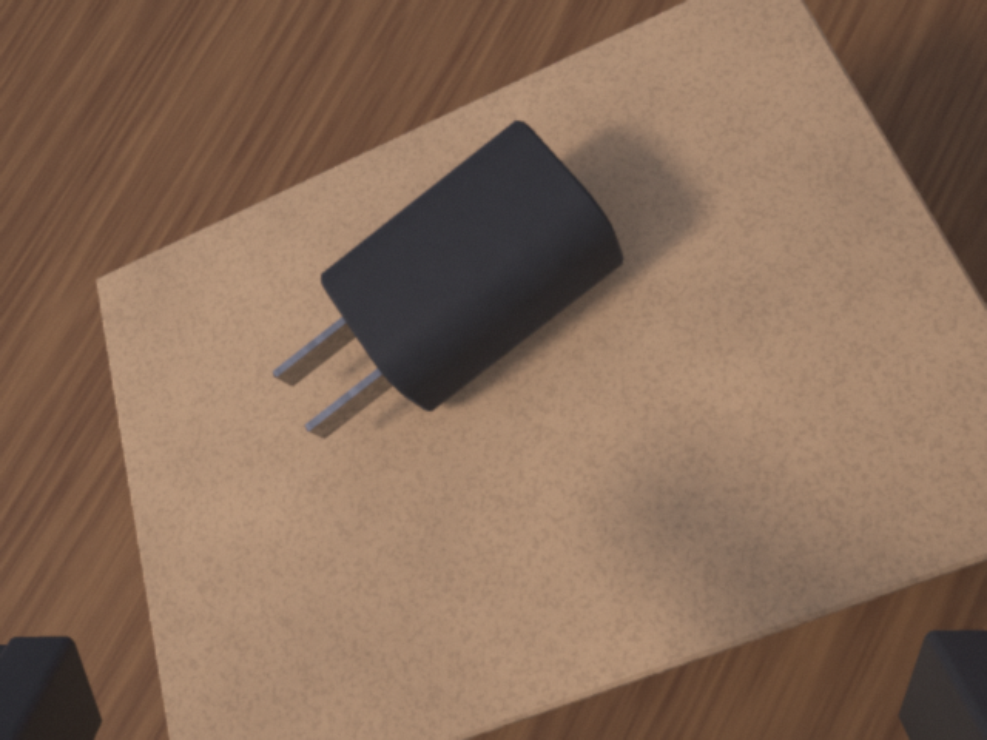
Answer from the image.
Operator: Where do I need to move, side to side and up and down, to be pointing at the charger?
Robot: left 0.6 centimetres, then up 1.3 centimetres
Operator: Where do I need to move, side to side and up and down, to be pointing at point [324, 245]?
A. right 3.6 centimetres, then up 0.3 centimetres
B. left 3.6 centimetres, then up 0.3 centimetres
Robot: B.
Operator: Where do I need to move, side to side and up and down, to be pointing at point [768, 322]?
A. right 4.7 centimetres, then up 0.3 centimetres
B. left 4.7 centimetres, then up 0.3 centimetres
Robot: A.
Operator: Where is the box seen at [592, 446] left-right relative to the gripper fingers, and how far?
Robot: right 1.7 centimetres
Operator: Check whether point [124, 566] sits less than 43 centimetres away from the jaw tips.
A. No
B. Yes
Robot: B.
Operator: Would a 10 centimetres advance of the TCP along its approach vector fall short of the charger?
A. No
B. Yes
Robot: A.
